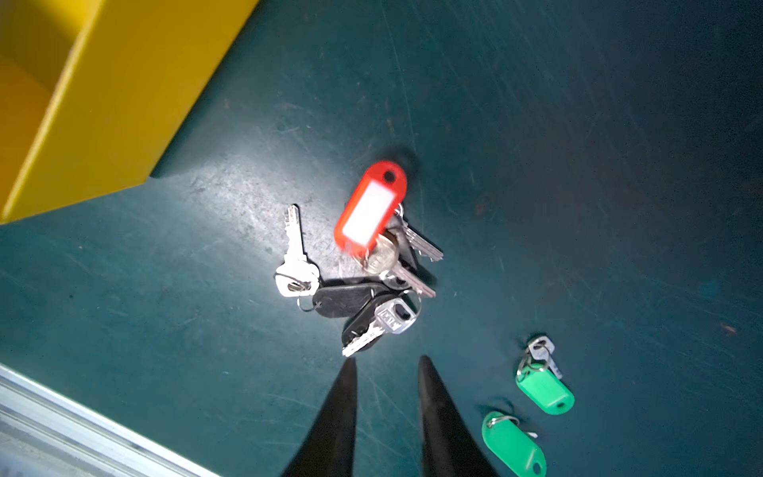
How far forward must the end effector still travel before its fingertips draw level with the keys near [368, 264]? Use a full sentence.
The forward distance from the fingertips along the gripper's pointing direction to the keys near [368, 264] is 63 mm.
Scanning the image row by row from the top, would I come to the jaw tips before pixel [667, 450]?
Yes.
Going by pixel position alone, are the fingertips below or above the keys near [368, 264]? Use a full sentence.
The fingertips appear below the keys near [368, 264] in the image.
